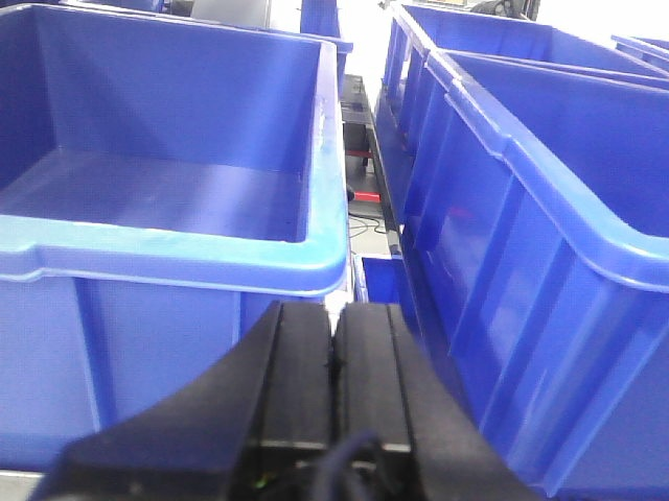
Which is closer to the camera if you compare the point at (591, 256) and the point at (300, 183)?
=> The point at (591, 256).
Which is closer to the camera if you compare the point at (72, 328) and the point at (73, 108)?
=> The point at (72, 328).
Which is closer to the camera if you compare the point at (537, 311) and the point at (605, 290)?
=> The point at (605, 290).
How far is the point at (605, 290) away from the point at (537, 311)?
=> 5.1 cm.
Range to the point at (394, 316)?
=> 11.1 cm.
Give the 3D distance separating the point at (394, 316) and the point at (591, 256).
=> 14.2 cm.
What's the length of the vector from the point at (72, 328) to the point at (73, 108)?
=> 44.9 cm.
